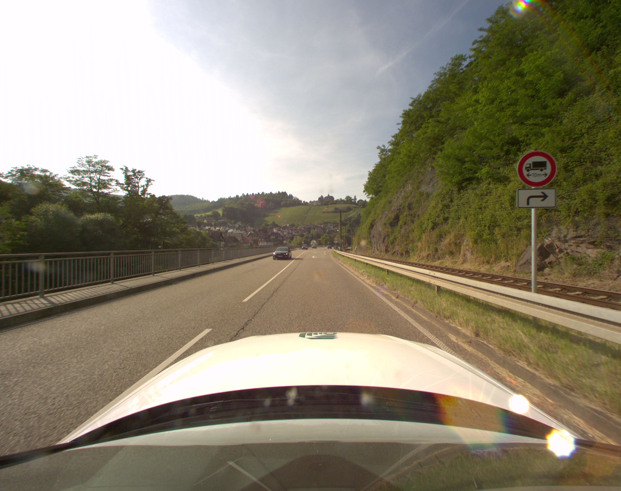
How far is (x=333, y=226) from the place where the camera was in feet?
121

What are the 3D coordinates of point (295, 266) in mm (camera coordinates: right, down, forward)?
(-1464, 1660, 17594)

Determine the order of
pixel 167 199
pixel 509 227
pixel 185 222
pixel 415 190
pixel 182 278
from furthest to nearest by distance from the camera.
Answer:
1. pixel 185 222
2. pixel 167 199
3. pixel 415 190
4. pixel 509 227
5. pixel 182 278

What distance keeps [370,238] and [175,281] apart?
4083 cm

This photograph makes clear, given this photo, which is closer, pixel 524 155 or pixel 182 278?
pixel 524 155

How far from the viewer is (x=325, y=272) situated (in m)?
13.3

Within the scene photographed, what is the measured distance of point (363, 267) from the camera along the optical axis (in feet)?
40.4

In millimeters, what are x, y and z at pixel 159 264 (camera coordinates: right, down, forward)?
(-7863, 1000, 11749)

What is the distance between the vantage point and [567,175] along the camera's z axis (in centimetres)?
1138

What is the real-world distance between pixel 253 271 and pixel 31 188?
4493cm

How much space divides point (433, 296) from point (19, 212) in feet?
173

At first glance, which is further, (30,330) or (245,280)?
(245,280)

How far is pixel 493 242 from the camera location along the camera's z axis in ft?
48.8

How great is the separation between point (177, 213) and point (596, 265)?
230ft

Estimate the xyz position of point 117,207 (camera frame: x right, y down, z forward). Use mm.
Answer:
(-35752, -6547, 42219)

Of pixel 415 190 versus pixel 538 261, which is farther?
pixel 415 190

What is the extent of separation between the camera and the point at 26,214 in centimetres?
3313

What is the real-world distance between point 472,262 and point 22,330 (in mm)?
20478

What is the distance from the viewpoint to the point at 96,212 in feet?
130

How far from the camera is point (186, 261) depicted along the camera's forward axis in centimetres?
1431

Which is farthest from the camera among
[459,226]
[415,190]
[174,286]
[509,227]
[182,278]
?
[415,190]

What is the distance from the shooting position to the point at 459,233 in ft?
60.4

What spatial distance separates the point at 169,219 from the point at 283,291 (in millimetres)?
66853
